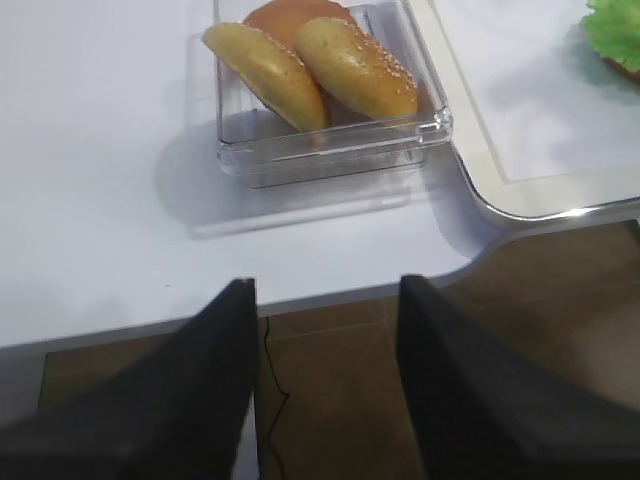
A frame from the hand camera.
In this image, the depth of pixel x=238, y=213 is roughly 0.324 meters.
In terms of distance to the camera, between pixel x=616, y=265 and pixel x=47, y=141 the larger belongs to pixel x=616, y=265.
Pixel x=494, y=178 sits 0.313 meters from the camera.
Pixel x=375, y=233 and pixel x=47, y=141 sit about 0.253 meters from each other.
